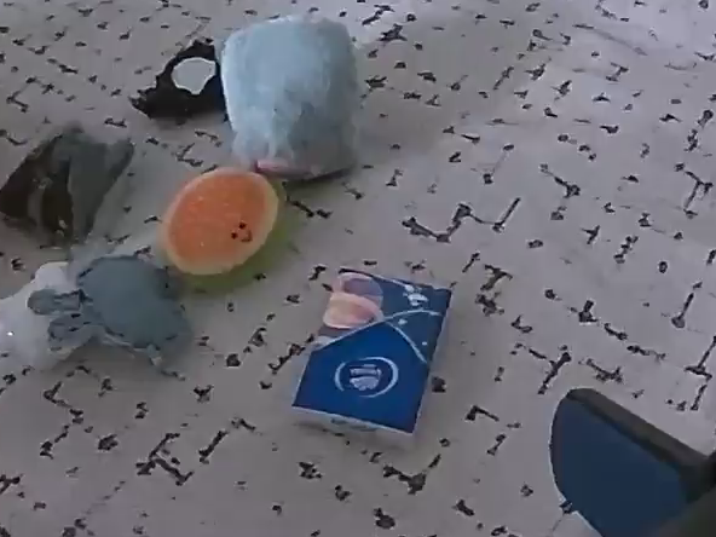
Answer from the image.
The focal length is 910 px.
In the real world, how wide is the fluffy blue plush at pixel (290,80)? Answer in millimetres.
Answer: 64 millimetres.
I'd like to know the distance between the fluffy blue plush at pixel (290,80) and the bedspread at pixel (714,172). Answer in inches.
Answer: 8.9 inches.
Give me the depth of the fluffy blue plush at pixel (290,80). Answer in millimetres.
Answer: 423 millimetres.
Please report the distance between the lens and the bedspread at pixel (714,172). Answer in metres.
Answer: 0.428 metres.
